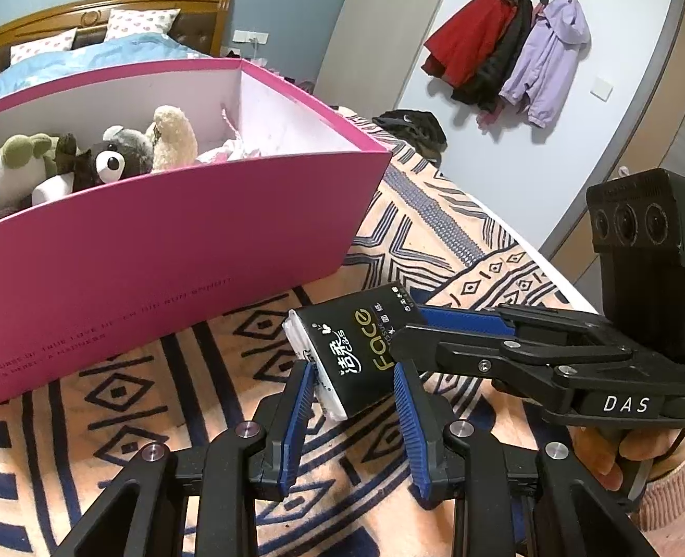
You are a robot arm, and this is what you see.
more remote of pixel (221, 139) and the pink box at (144, 254):
pixel (221, 139)
closer to viewer the black tissue pack at (353, 345) vs pixel (412, 58):
the black tissue pack at (353, 345)
measured distance the pink box at (144, 254) to pixel (381, 42):
208.3 centimeters
distance from the black tissue pack at (353, 345) to the patterned blanket at (109, 447):
13.4 centimeters
the patterned blanket at (109, 447) observed depth:
11.1 centimeters
